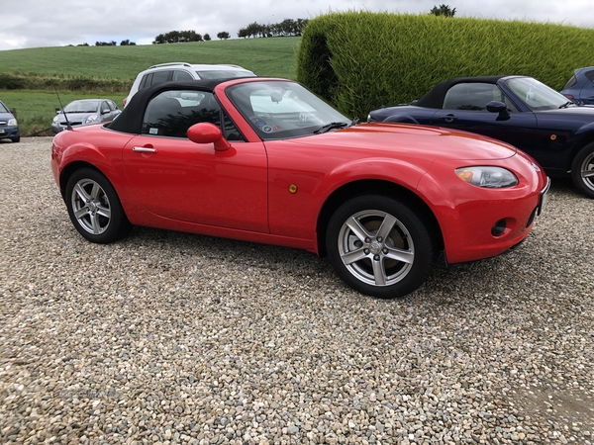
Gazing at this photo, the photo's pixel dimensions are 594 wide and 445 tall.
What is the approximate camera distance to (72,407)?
87.8 inches

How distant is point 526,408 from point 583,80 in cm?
831

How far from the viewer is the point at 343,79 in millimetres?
11156

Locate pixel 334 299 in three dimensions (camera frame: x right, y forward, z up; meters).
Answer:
(0.25, 3.24, -0.52)

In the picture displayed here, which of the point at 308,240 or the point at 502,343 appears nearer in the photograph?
the point at 502,343

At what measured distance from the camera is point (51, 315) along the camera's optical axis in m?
3.11

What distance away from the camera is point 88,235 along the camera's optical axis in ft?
14.7

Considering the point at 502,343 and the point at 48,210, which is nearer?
the point at 502,343

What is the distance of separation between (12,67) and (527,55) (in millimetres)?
39868

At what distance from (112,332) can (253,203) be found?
50.3 inches

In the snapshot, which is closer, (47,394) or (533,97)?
(47,394)

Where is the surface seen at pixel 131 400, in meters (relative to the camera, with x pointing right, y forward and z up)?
(-0.80, 2.28, -0.86)

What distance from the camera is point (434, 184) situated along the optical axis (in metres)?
2.87

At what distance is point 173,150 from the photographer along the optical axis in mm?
3729

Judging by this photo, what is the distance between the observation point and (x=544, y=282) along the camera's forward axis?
3416mm

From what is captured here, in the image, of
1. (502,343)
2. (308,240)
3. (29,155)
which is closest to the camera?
(502,343)

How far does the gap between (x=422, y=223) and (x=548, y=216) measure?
292 centimetres

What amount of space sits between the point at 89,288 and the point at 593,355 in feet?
10.8

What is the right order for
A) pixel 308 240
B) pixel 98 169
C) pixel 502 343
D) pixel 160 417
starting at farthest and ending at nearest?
pixel 98 169, pixel 308 240, pixel 502 343, pixel 160 417

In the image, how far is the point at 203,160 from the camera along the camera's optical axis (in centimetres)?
358

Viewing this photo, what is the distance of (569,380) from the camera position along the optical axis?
235 centimetres

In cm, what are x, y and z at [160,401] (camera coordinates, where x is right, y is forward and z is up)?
(-65, 227, -86)

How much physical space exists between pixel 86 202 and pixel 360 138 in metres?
2.66
